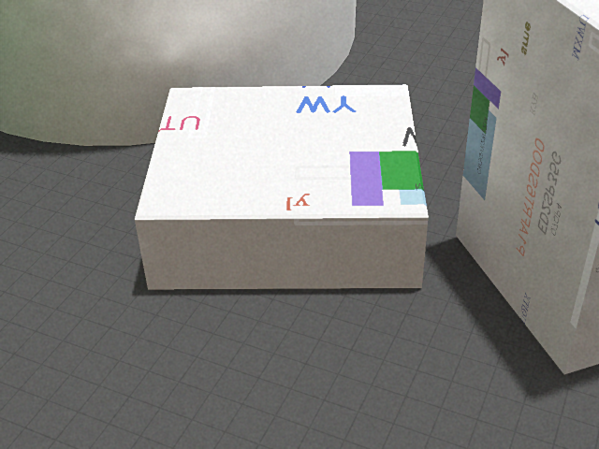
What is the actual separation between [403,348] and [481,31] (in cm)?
9.0

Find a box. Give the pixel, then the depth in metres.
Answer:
(284, 190), 0.250 metres

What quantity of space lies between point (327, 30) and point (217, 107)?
0.078 m

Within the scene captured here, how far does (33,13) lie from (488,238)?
0.171m

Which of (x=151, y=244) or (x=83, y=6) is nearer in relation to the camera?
(x=151, y=244)

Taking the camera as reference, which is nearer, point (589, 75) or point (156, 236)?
point (589, 75)

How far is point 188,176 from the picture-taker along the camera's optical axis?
0.256 metres

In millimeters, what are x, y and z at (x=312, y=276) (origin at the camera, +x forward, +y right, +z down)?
(255, 4, 16)

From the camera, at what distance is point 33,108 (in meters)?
0.317

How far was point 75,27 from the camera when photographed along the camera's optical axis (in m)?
0.291

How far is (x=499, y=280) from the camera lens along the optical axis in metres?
0.253

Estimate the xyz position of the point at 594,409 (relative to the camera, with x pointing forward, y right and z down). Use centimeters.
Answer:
(22.1, 7.7, 4.8)

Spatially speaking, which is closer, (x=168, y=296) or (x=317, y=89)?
(x=168, y=296)

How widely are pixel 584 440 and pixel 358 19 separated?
0.809 feet

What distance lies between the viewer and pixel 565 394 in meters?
0.225

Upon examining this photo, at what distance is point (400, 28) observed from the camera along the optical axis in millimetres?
393

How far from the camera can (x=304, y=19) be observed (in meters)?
0.326

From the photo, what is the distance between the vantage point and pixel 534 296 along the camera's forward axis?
23.4 centimetres
